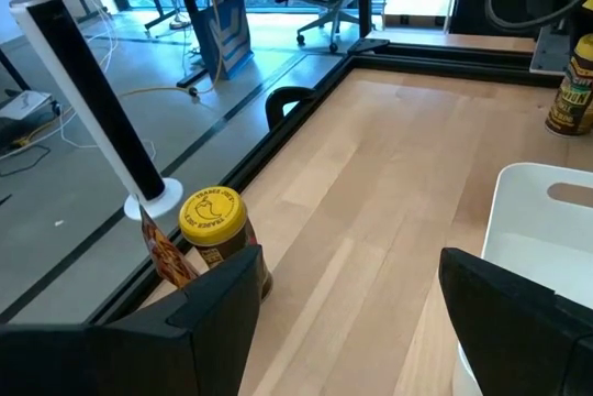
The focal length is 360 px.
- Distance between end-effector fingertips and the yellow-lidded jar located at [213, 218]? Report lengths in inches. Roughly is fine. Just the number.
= 7
